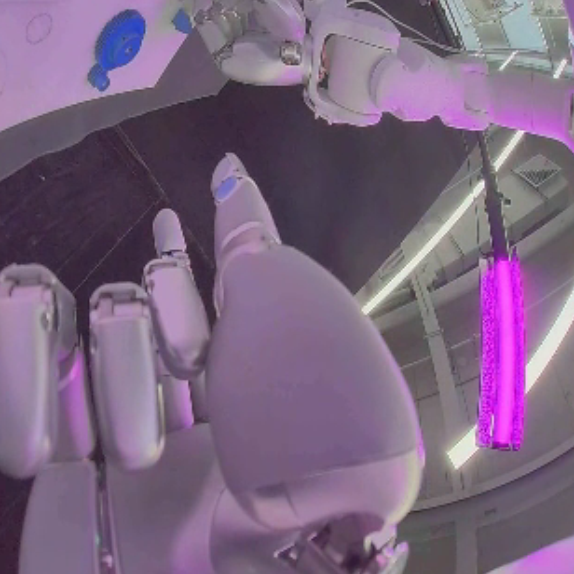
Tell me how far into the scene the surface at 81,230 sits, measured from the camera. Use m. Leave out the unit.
0.60

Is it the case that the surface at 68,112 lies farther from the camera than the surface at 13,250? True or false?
false

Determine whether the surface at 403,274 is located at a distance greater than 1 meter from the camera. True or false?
true

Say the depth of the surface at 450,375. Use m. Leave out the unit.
2.08

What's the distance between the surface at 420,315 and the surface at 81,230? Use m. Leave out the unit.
3.11

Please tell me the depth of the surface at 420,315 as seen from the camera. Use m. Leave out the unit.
2.76

